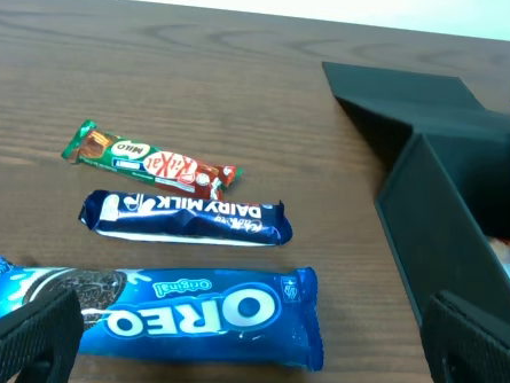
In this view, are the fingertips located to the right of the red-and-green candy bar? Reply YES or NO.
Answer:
YES
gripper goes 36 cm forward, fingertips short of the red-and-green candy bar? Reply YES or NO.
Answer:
NO
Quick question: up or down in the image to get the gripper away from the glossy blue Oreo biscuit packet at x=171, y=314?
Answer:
up
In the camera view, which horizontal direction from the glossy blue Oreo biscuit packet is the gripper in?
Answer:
right
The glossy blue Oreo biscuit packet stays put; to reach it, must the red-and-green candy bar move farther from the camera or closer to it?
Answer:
closer
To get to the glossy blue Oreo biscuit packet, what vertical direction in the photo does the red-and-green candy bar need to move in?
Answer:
down
